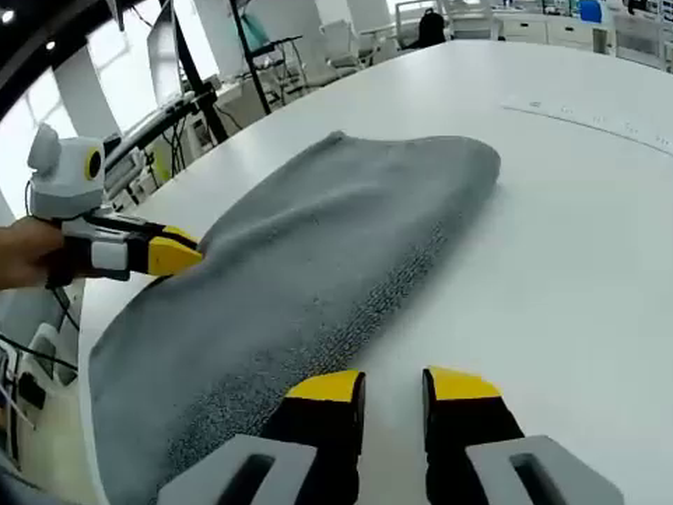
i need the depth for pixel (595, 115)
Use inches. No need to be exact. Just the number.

9

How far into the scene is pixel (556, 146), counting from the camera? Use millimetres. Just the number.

203

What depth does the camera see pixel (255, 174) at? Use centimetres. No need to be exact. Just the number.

35

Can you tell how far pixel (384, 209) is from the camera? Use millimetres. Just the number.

181

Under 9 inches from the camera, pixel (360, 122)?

nope

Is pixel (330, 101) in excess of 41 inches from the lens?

nope

